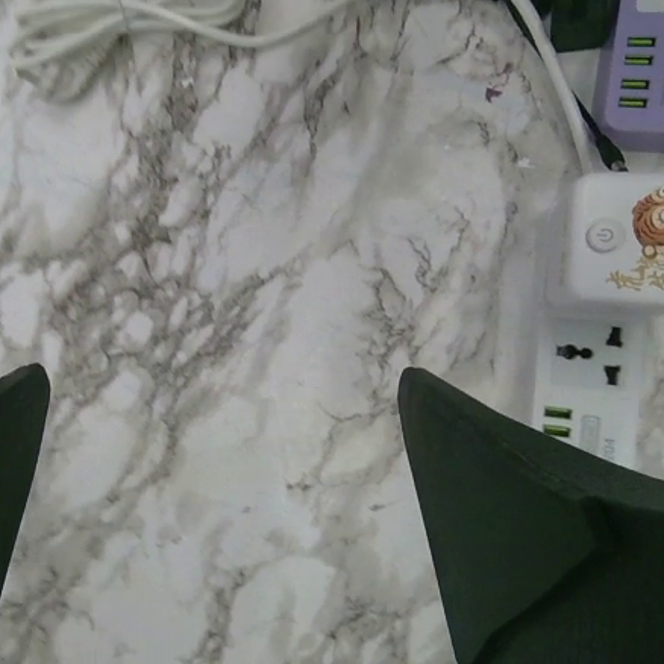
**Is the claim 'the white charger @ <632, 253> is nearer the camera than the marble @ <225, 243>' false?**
no

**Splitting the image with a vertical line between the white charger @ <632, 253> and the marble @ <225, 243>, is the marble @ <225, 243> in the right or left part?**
left

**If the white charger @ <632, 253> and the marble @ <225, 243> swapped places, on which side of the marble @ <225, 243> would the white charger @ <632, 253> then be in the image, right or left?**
left

